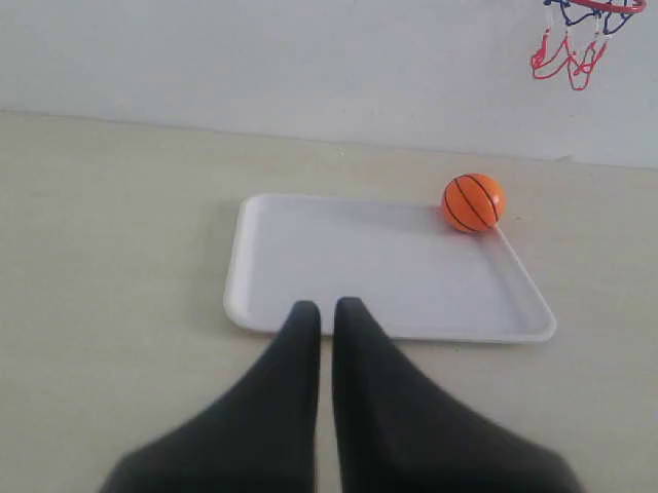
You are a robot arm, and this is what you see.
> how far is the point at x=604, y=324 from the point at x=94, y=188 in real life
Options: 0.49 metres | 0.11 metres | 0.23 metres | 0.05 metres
0.49 metres
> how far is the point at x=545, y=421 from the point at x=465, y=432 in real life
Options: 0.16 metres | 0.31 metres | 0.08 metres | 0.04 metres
0.31 metres
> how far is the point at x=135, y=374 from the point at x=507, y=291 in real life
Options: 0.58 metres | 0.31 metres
0.31 metres
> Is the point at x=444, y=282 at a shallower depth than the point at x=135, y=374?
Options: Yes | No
No
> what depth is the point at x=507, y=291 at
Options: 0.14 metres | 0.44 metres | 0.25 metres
0.44 metres
